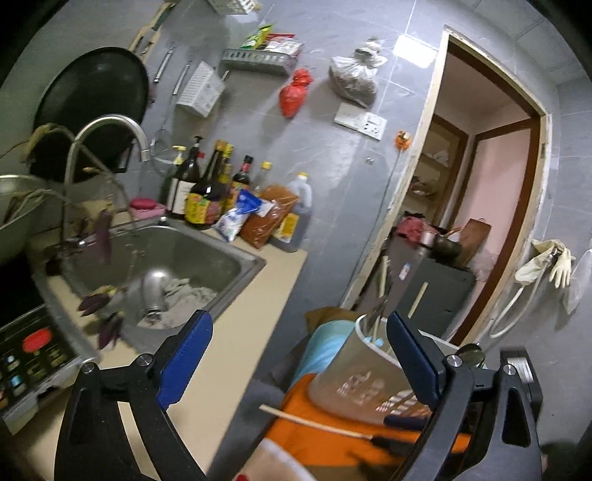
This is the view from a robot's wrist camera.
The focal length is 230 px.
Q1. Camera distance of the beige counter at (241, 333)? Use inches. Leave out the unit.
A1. 12.6

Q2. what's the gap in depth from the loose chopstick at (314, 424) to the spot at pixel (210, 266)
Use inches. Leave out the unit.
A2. 14.5

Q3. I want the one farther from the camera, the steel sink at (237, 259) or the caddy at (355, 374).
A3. steel sink

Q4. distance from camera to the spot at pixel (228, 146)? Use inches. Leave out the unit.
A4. 27.9

